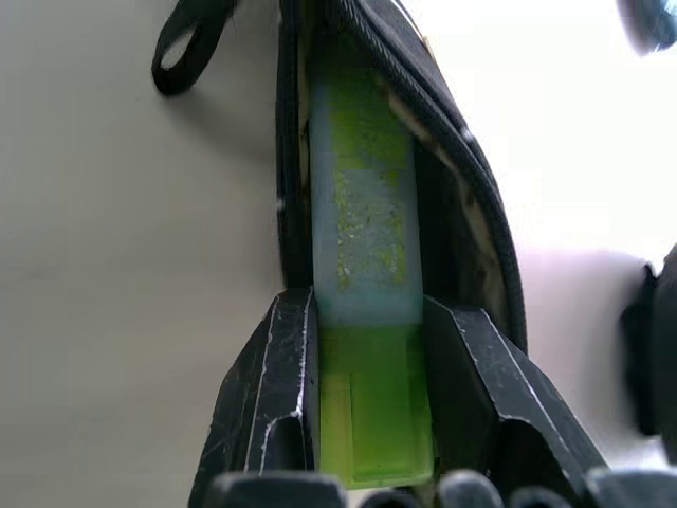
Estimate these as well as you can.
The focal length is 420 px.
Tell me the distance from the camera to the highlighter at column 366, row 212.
9.1cm
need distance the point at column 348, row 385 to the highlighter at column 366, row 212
3.6cm
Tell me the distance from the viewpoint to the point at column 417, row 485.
9.0cm
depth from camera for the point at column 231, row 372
6.4cm
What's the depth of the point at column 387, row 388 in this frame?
8.5cm
